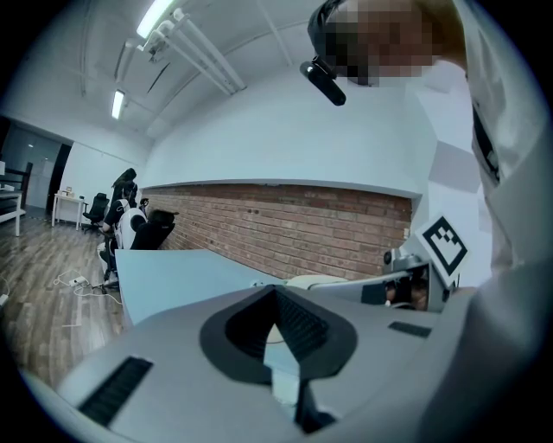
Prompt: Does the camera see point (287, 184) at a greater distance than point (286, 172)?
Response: yes

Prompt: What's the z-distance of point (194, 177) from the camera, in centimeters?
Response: approximately 125.8 centimetres

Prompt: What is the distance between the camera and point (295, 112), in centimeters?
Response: approximately 84.6 centimetres

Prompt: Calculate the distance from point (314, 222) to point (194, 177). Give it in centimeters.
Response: approximately 131.4 centimetres

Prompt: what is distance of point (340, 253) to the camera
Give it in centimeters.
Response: approximately 73.3 centimetres

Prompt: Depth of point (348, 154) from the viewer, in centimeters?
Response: approximately 65.6 centimetres

